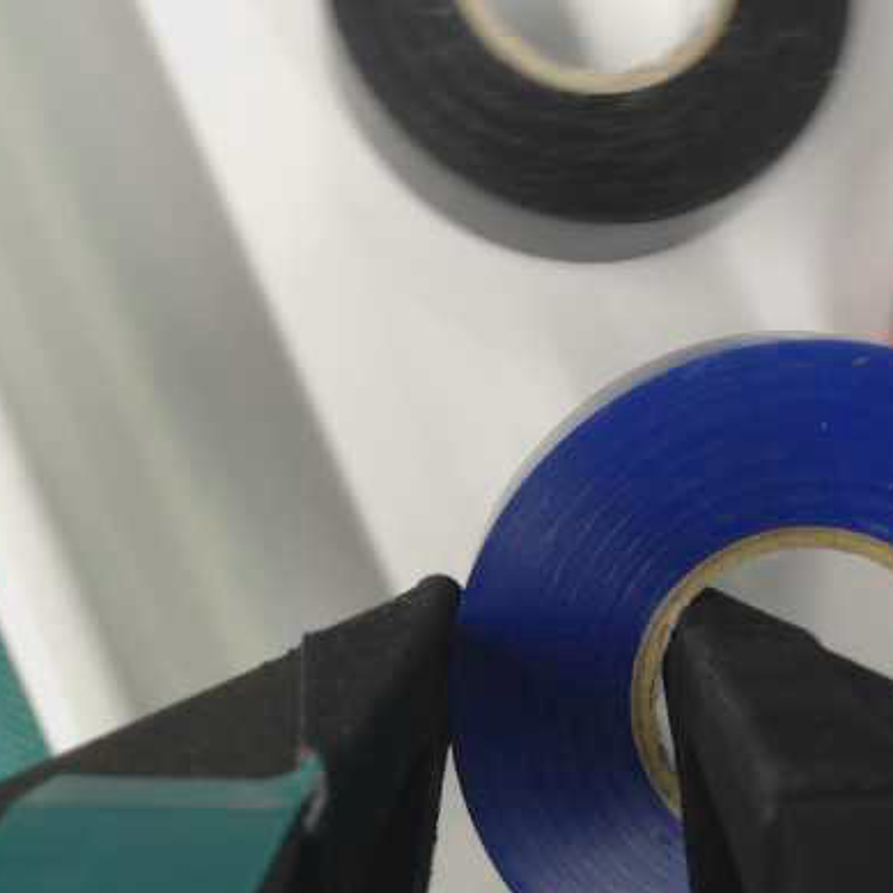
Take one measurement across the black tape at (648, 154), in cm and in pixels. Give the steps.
True size ≈ 5.4 cm
Edges: (386, 112), (813, 112)
Apparent size = 813 − 386 = 427 px
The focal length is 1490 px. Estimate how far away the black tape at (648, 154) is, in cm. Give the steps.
Depth = focal length × true size ÷ apparent size = 1490 × 5.4 ÷ 427 = 18.8 cm
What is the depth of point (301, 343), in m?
0.20
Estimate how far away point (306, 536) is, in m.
0.20
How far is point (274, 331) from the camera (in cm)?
20.0
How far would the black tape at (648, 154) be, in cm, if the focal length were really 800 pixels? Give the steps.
Depth = focal length × true size ÷ apparent size = 800 × 5.4 ÷ 427 = 10.1 cm
